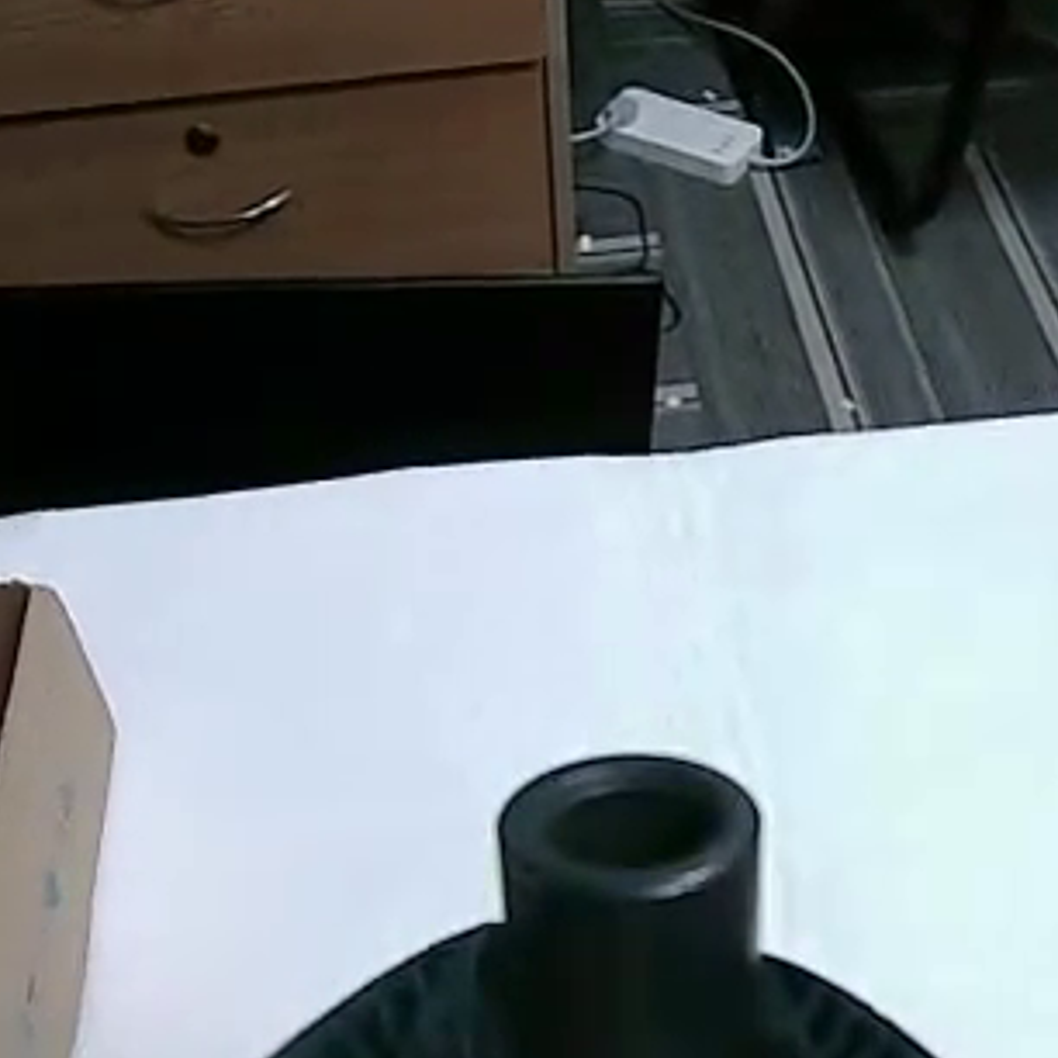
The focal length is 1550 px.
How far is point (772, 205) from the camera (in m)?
1.629
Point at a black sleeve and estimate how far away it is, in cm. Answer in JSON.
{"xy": [624, 1004], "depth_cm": 12.0}
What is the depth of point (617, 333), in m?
0.914
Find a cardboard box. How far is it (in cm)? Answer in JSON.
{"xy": [32, 828], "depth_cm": 31.0}
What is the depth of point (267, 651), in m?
0.378
